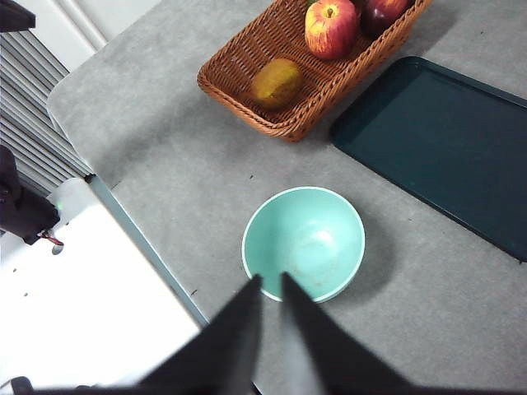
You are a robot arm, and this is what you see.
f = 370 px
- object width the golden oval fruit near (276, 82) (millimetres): 72
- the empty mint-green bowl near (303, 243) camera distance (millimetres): 411
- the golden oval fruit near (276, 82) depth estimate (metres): 0.47
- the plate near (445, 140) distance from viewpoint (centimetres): 42
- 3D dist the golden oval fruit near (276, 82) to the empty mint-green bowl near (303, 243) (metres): 0.21
